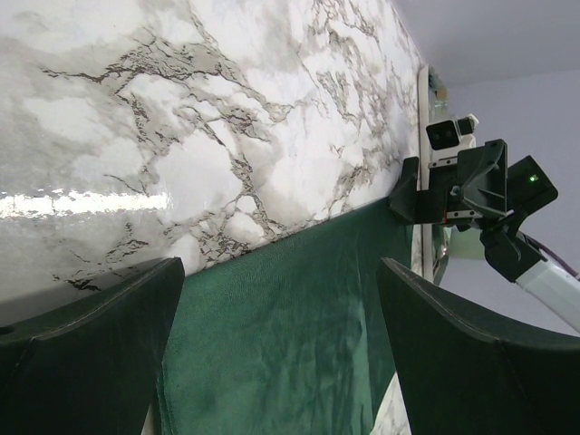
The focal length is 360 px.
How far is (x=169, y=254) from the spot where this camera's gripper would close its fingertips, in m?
0.05

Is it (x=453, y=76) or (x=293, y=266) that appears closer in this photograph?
(x=293, y=266)

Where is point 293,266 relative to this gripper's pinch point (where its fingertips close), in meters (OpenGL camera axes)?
(0.007, -0.012, -0.092)

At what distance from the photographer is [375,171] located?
1.350 feet

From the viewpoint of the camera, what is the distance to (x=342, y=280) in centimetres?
32.0

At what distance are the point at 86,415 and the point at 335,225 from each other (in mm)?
243

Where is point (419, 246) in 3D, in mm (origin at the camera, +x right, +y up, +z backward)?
(234, -45, -654)

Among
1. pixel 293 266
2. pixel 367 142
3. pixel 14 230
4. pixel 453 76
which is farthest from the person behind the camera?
pixel 453 76

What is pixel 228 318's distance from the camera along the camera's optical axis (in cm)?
18.2

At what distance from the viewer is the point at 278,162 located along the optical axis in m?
0.23

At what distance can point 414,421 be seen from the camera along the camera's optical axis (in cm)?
10.6

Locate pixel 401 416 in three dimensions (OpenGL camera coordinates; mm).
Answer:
(167, -297, -538)

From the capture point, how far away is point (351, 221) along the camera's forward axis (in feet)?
1.11

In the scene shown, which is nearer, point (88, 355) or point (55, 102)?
point (88, 355)

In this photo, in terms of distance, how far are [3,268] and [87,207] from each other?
30mm

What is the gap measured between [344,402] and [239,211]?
0.757 ft

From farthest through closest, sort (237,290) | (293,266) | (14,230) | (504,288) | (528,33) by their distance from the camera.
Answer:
(504,288) > (528,33) > (293,266) > (237,290) > (14,230)

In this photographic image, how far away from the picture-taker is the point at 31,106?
0.346 ft

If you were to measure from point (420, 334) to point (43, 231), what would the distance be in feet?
0.39

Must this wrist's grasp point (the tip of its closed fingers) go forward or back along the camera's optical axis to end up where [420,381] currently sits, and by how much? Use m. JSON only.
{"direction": "back", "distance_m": 0.048}

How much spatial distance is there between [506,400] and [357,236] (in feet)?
0.96

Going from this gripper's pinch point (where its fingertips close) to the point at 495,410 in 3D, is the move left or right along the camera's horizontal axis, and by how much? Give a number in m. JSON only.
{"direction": "right", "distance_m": 0.044}

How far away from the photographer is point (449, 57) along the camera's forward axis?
0.69 metres

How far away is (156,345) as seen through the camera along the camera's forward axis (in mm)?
124

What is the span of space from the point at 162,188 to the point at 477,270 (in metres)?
0.92

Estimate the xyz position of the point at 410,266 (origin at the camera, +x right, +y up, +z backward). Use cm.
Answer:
(19.6, -7.4, -58.4)

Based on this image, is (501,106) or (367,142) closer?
(367,142)
